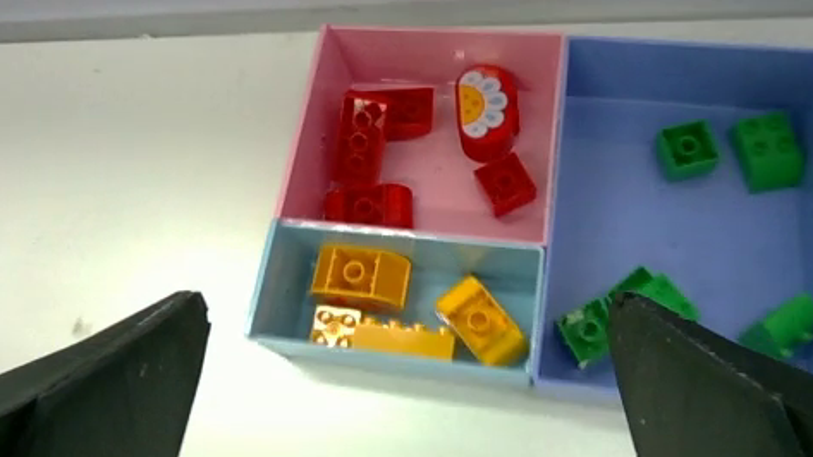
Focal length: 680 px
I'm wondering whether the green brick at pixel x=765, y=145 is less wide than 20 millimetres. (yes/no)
no
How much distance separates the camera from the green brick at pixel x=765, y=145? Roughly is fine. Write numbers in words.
four hundred thirty-six millimetres
